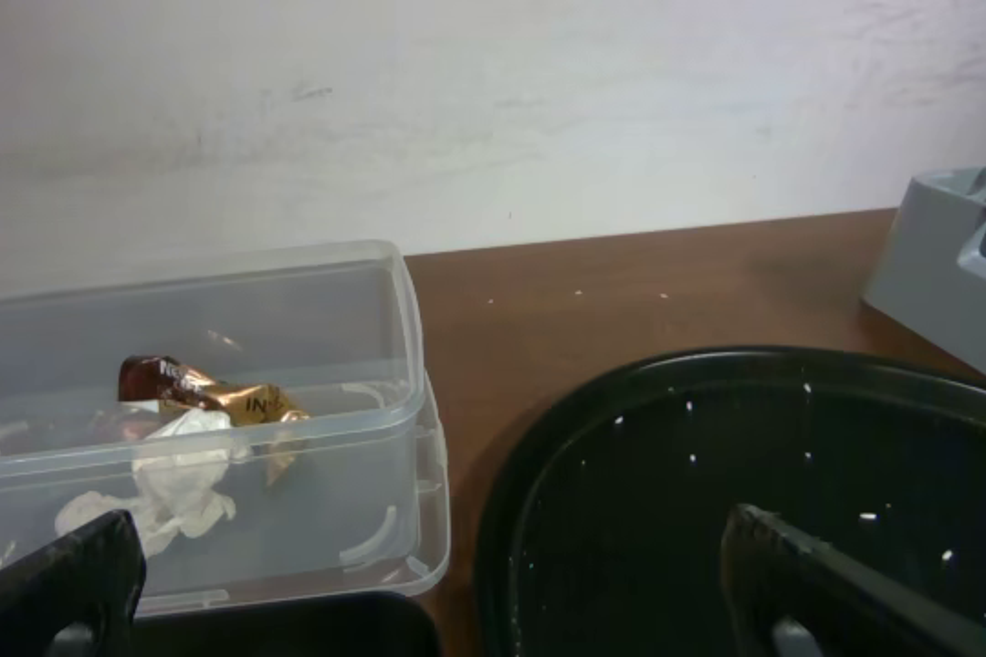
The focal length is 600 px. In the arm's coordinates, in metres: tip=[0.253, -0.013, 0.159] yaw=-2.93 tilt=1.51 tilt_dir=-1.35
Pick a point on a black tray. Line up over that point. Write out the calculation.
Black tray: pixel (842, 438)
Where the gripper would land: below the image
Offset right in the image: about 0.229 m
Offset up in the image: about 0.204 m
Image right, in the arm's axes = (cos(yaw), sin(yaw)) = (cos(-2.93), sin(-2.93)) = (-0.978, -0.210)
Image up, in the arm's axes = (-sin(yaw), cos(yaw)) = (0.210, -0.978)
Move = offset right * image right + offset up * image up = 0.229 * (-0.978, -0.210) + 0.204 * (0.210, -0.978) = (-0.181, -0.248) m
New position = tip + move = (0.253, -0.013) + (-0.181, -0.248) = (0.072, -0.261) m
Distance to move = sqrt((-0.181)^2 + (-0.248)^2) = 0.307 m
Lined up to begin with (within 0.02 m)? 0.307 >= 0.02, so no
